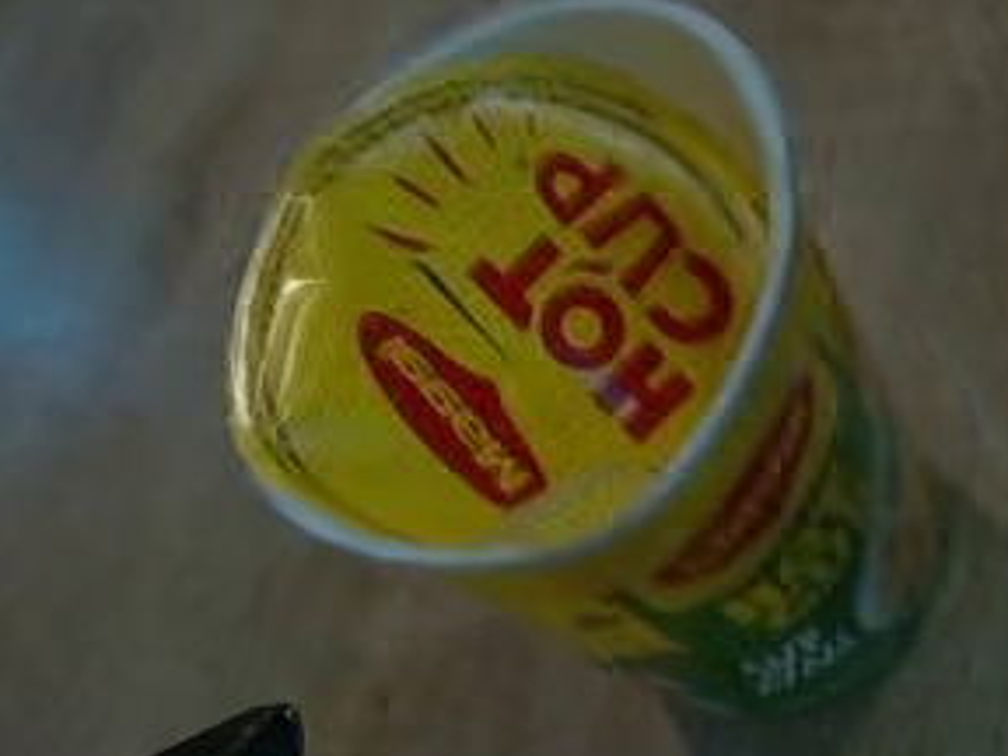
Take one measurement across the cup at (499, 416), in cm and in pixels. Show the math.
Physical span ≈ 7.4 cm
Opposite edges: (273, 502), (839, 288)
Span in the image = √((839 − 273)² + (502 − 288)²) = 605 px
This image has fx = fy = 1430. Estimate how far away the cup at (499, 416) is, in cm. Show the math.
Distance from the camera = focal length × physical span ÷ span in the image = 1430 × 7.4 ÷ 605 = 17.5 cm
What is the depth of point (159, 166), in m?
0.392
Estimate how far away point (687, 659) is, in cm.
20.8
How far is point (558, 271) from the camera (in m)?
0.188
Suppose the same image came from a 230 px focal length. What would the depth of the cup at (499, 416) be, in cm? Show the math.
Distance from the camera = focal length × physical span ÷ span in the image = 230 × 7.4 ÷ 605 = 2.8 cm
